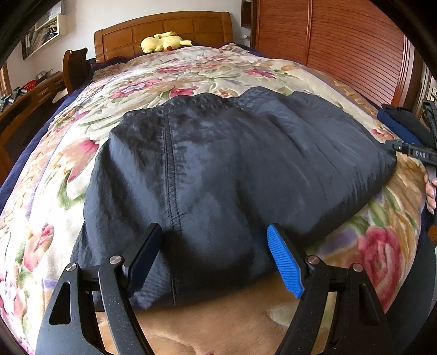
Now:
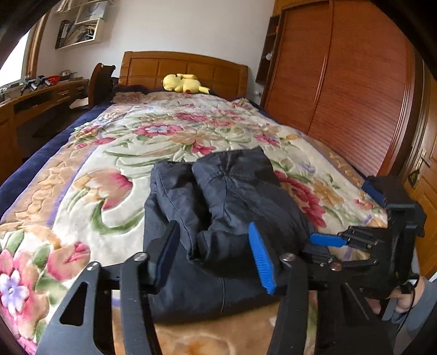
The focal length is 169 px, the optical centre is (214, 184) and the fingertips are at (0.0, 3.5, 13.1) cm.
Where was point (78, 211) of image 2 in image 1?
[48, 193]
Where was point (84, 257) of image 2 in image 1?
[48, 239]
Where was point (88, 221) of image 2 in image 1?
[55, 200]
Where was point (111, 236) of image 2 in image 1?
[73, 209]
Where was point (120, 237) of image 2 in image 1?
[80, 206]
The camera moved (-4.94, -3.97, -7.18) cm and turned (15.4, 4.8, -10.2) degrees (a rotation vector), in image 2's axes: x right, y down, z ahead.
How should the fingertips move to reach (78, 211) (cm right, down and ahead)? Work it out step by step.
Match in image 1: (48, 193)
Lens distortion: too large to triangulate
Depth ≈ 21.6 cm
Right of the camera ≈ -23.2 cm
Down from the camera ≈ 4.7 cm
Offset = (right, down, depth) - fingertips = (-23.2, 4.7, 21.6) - (0.0, 3.5, 13.1) = (-23.2, 1.2, 8.5) cm
If I closed now, would that point be between the fingertips? no
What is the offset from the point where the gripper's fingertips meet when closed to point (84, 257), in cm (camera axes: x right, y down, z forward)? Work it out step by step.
Match in image 1: (48, 239)
Lens distortion: too large to triangulate
Depth ≈ 15.5 cm
Right of the camera ≈ -16.8 cm
Down from the camera ≈ 9.5 cm
Offset = (right, down, depth) - fingertips = (-16.8, 9.5, 15.5) - (0.0, 3.5, 13.1) = (-16.8, 6.0, 2.4) cm
If I closed now, would that point be between the fingertips? no
